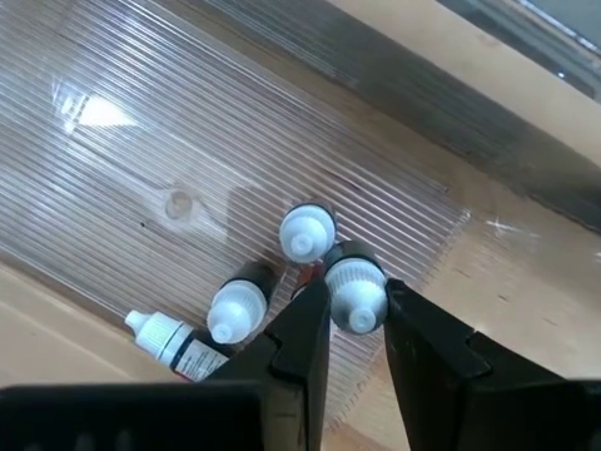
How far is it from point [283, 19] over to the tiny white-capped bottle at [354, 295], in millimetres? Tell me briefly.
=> The real-world distance between point [283, 19] and the tiny white-capped bottle at [354, 295] is approximately 106 millimetres.
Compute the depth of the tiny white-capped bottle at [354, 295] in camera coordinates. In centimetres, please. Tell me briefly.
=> Along the camera's viewing axis, the tiny white-capped bottle at [354, 295] is 9.7 centimetres out.
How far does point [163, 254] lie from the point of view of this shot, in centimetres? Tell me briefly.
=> The camera is separated from point [163, 254] by 17.4 centimetres.
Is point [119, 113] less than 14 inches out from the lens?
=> Yes.
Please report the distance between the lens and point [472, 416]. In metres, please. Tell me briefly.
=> Point [472, 416] has a depth from the camera of 0.055 metres.
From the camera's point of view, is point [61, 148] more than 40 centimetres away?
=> No.
